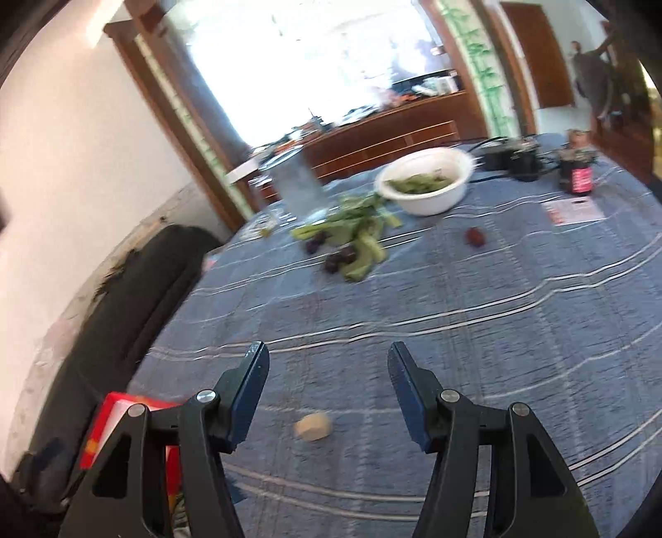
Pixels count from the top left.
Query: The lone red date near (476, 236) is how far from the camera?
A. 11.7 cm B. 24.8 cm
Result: B.
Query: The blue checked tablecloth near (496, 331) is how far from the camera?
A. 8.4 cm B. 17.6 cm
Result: B.
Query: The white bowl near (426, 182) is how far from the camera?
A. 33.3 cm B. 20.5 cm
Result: A.
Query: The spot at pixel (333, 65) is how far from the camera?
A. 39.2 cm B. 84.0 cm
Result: B.
